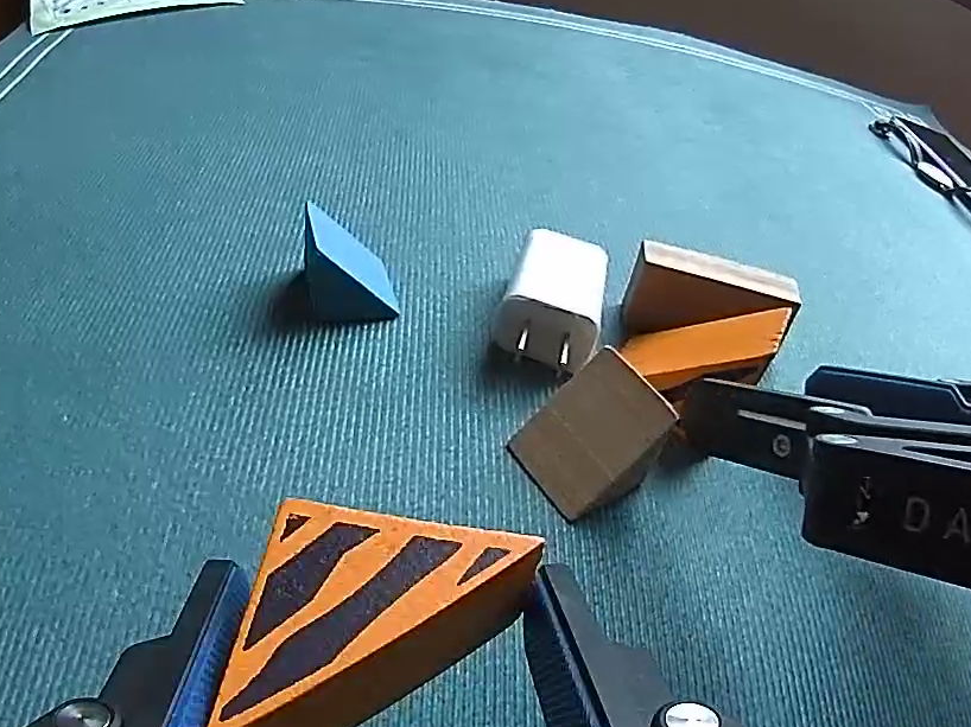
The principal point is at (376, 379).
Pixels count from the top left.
Query: position of the white charger wrt camera, x forward, y right, z up, units centimetres?
Result: [20.8, 4.9, 2.1]
